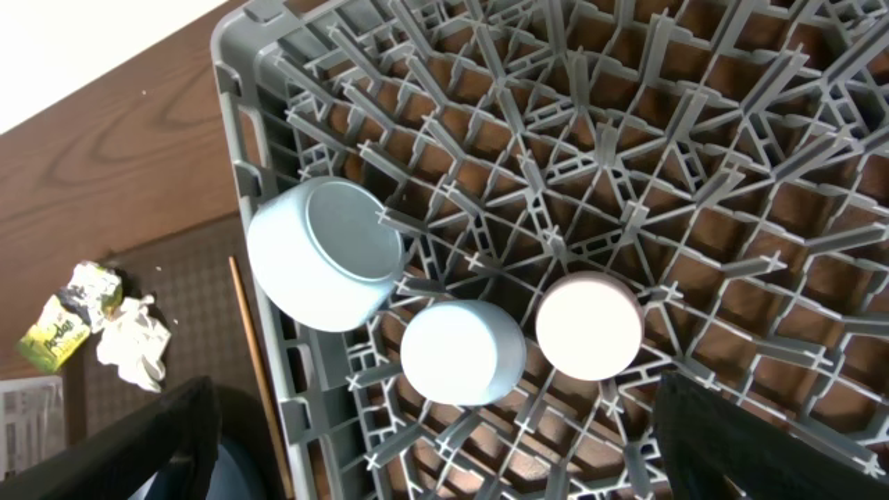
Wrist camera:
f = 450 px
The white tissue sits 47 cm from the camera.
A grasp on the bowl at column 325, row 254 requires a jaw opening of about 10 cm.
The bowl at column 325, row 254 is at a depth of 28 cm.
